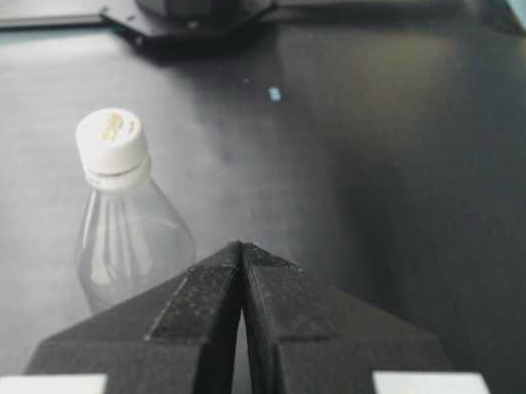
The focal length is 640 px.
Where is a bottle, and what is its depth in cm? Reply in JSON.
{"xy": [135, 243], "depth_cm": 40.7}
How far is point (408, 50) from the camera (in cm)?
72.4
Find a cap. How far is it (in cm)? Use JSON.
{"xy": [109, 135], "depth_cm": 33.2}
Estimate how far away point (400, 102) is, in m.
0.656
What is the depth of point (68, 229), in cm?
54.3
